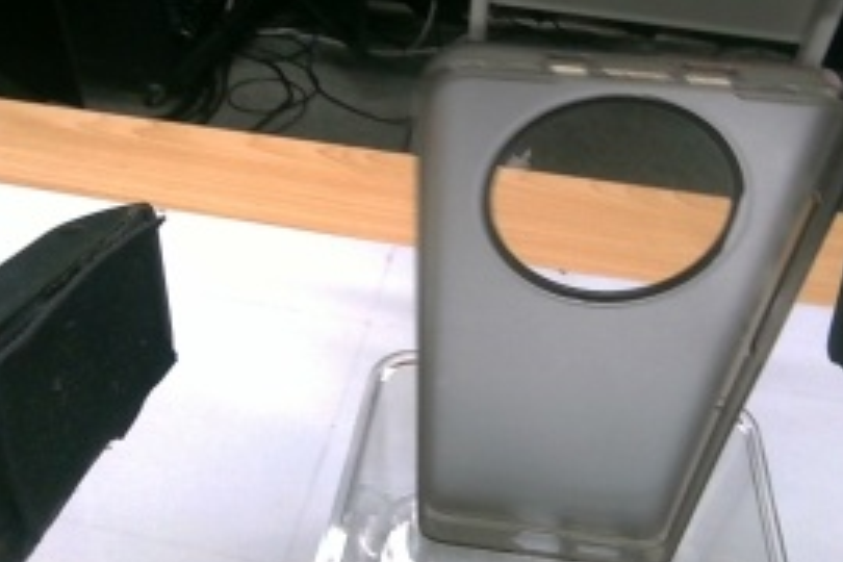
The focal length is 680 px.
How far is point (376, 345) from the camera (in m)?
0.281
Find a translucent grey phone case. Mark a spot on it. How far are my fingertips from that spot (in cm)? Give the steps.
Where the fingertips would meet: pixel (494, 260), depth ≈ 11.2 cm
Translucent grey phone case: pixel (588, 385), depth ≈ 17.2 cm
Forward = object depth - fingertip depth = 17.2 - 11.2 = 6.0 cm
Right of the fingertips ≈ 2.9 cm
Down from the fingertips ≈ 3.6 cm
Straight-line distance = √(forward² + right² + down²) = √(6.0² + 2.9² + 3.6²) = 7.6 cm
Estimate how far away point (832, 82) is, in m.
0.118
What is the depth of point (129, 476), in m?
0.234
